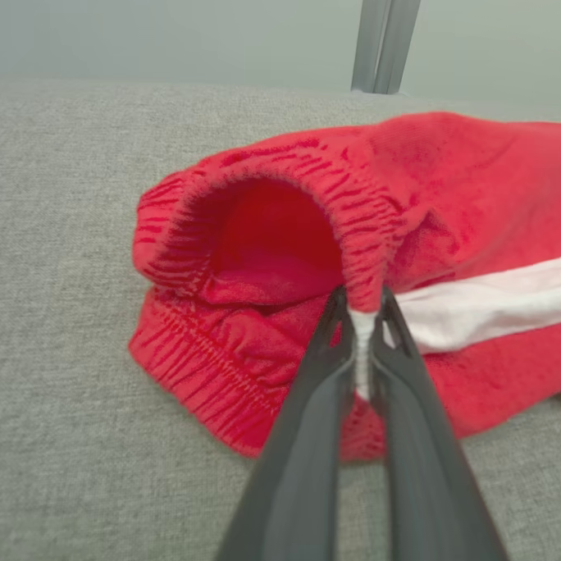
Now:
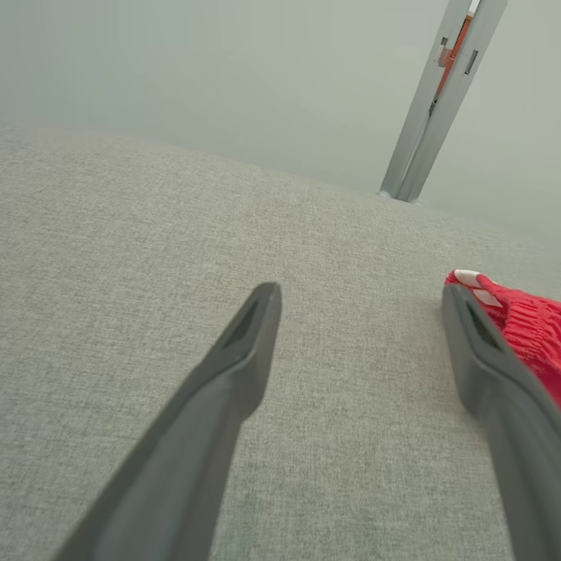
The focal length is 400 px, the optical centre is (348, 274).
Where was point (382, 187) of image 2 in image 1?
[353, 82]
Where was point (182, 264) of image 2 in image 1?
[24, 270]
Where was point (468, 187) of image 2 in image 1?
[458, 64]
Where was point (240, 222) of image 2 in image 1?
[128, 174]
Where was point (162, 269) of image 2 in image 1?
out of view
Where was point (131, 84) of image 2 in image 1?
[3, 15]
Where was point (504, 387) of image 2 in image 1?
on the gripper
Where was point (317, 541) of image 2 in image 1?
out of view
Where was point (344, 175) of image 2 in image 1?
[303, 80]
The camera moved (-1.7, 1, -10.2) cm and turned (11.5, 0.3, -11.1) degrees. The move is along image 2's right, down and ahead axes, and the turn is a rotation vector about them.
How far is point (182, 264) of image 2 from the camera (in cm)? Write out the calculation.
Same point in image 1: (24, 270)
Lens distortion: too large to triangulate
Depth ≈ 24.2 cm
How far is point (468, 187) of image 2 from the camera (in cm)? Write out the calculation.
Same point in image 1: (458, 64)
Lens distortion: small
With the camera's turn undone = (458, 64) rotated by (-11.5, -0.3, 11.1) degrees = (476, 180)
Shift in x = 476 − 468 = 8 px, too small to triangulate
Depth ≈ 72.9 cm
